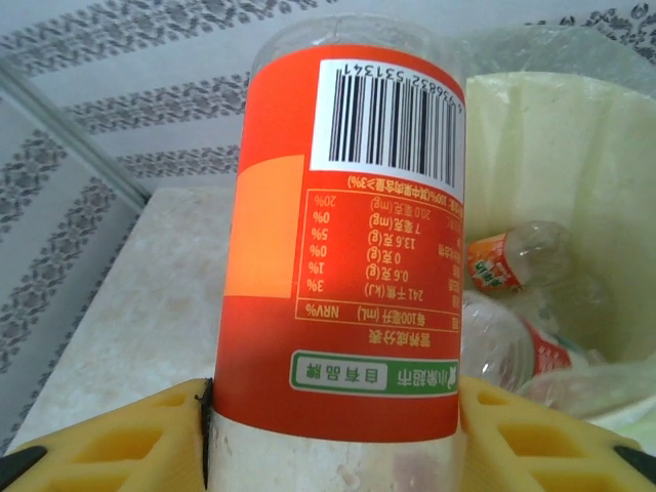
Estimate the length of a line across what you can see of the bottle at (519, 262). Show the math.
Real span ≈ 6.0 cm
Edge pixels: (513, 229), (524, 286)
Span in the image = √((524 - 513)² + (286 - 229)²) = 58 px
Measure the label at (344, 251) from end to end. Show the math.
Real span ≈ 7.4 cm
Edge pixels: (334, 438), (357, 47)
Span in the image = √((357 - 334)² + (438 - 47)²) = 392 px
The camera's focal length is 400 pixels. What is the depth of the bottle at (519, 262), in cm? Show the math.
Depth = focal length · real span / span in the image = 400 · 6.0 / 58 = 41.4 cm
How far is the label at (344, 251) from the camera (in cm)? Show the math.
Depth = focal length · real span / span in the image = 400 · 7.4 / 392 = 7.6 cm
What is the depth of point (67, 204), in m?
0.804
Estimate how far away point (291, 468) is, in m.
0.067
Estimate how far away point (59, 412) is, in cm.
66.9
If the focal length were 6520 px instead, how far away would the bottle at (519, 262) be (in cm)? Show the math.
Depth = focal length · real span / span in the image = 6520 · 6.0 / 58 = 674.5 cm
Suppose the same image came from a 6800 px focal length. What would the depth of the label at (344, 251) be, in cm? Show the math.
Depth = focal length · real span / span in the image = 6800 · 7.4 / 392 = 128.4 cm
